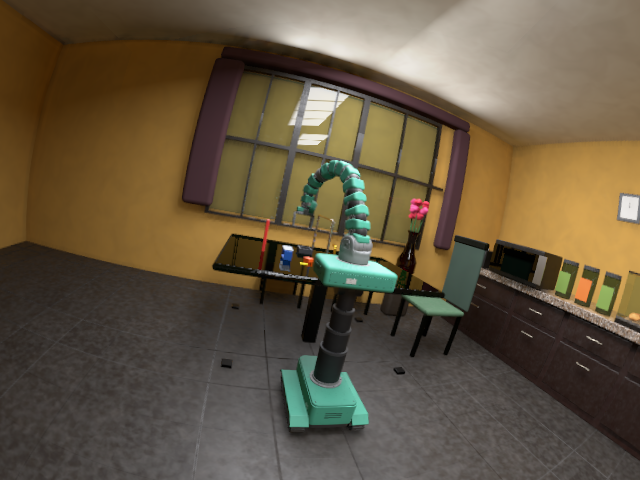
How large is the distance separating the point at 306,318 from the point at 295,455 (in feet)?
4.369

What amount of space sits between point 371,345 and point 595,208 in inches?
137.87

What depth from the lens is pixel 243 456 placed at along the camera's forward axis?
103.5cm

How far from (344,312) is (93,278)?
2830mm

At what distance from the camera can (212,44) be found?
2759mm

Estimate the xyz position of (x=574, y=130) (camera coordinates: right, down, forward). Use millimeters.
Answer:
(3441, -1480, 2427)

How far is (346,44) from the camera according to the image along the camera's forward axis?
251.7 centimetres

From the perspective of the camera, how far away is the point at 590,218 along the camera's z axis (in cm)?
247.6

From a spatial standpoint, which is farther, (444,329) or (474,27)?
(444,329)

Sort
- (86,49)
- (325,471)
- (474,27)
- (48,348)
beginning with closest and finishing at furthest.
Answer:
(325,471) → (48,348) → (474,27) → (86,49)

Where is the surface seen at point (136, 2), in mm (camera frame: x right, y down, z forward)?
(-1916, -2479, 1679)

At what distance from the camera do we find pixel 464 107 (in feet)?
10.743

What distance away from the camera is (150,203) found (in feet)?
9.759

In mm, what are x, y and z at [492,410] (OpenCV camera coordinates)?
(1351, 1335, 1596)

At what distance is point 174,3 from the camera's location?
71.82 inches

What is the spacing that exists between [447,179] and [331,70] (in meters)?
2.221

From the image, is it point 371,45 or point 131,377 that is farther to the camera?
point 371,45

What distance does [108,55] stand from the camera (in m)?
2.417

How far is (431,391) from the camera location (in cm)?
186.2

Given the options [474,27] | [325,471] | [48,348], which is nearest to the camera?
[325,471]

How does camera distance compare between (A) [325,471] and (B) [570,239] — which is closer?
(A) [325,471]

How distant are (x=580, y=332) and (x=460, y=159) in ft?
9.275

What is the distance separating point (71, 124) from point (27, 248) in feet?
6.018
